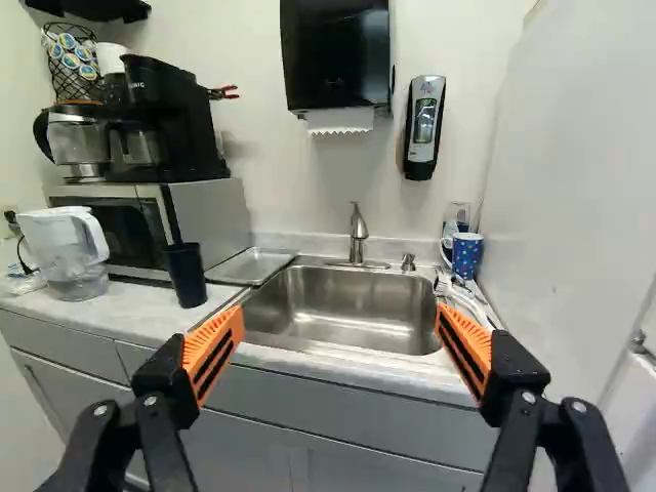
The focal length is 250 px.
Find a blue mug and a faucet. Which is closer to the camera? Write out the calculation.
Blue mug: pixel (465, 243), depth ≈ 75.8 cm
Faucet: pixel (359, 226), depth ≈ 91.0 cm
Comparison: 75.8 < 91.0
Closer: blue mug
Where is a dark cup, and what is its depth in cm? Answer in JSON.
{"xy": [182, 255], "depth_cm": 61.6}
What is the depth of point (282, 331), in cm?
85.9
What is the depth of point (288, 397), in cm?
51.9
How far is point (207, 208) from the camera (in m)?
0.823
